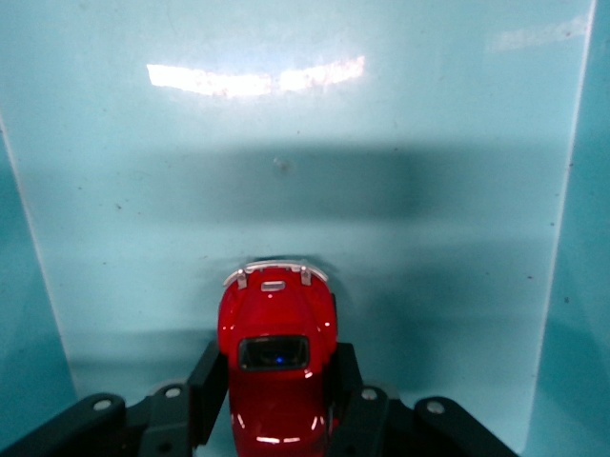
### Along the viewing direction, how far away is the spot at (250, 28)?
13.2 centimetres

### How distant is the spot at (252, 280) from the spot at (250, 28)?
9.3 centimetres

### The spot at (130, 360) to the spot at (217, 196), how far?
9.2 centimetres

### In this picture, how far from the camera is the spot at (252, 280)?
14.4 centimetres

